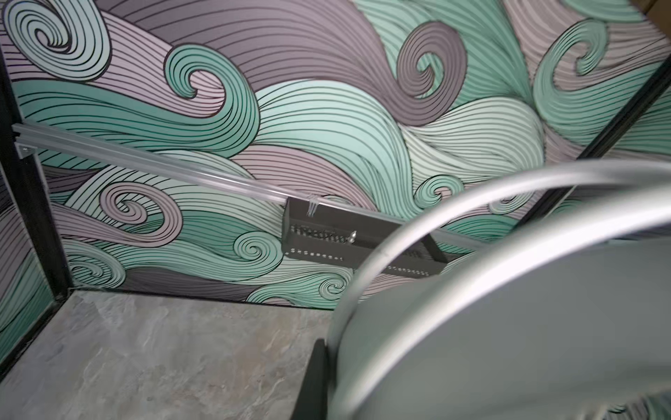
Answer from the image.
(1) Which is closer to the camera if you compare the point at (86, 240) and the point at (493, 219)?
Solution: the point at (86, 240)
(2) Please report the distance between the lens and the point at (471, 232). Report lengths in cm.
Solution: 74.6 centimetres
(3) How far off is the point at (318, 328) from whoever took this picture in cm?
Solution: 76.6 centimetres
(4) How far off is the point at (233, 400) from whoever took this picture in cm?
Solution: 54.6 centimetres
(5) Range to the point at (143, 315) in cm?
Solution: 61.3 centimetres
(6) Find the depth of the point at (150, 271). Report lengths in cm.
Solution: 64.8 centimetres
